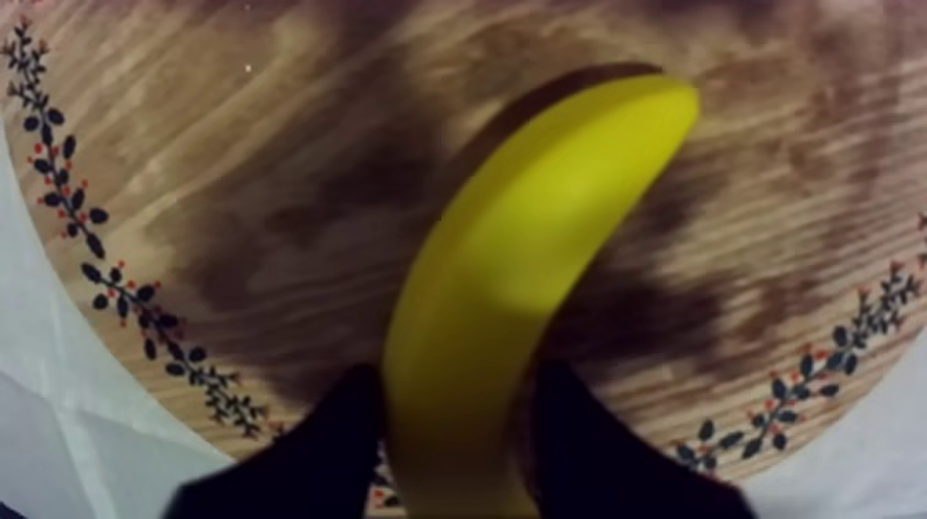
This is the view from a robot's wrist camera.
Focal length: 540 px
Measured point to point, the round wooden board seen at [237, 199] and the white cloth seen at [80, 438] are 15.0 cm apart.
